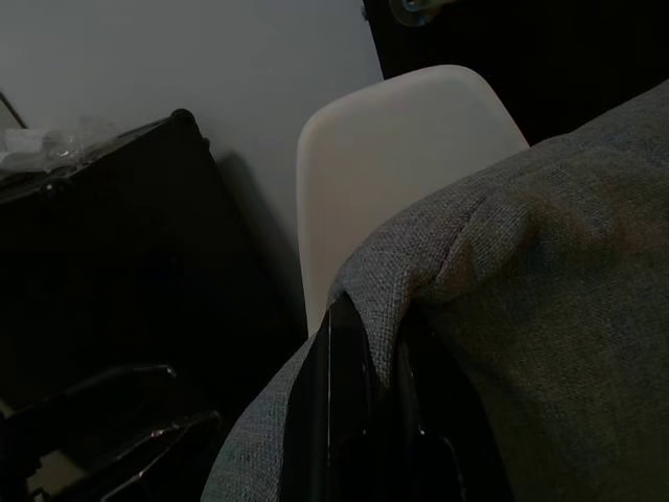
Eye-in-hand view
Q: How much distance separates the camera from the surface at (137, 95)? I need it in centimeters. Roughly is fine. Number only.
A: 84
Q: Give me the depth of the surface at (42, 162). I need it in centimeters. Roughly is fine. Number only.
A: 65
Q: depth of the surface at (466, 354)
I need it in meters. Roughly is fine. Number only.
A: 0.09
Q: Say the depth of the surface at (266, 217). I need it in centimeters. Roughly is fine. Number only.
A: 93
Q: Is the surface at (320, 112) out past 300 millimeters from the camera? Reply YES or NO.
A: YES
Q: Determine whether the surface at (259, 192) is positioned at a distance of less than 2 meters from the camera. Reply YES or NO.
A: YES
